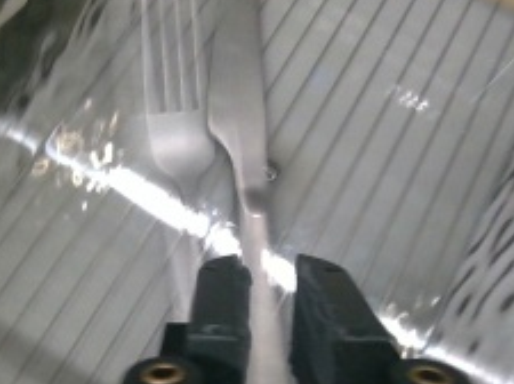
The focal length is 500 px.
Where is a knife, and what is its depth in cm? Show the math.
Position in the image: (236, 94)
Opposite edges: (209, 99), (263, 99)
Span in the image = 263 - 209 = 54 px
True span ≈ 2.0 cm
Distance from the camera = focal length · true span / span in the image = 500 · 2.0 / 54 = 18.5 cm
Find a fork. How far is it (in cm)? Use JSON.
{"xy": [174, 69], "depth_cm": 18.6}
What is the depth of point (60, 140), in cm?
17.7
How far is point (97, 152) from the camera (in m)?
0.177
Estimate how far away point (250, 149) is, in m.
0.179
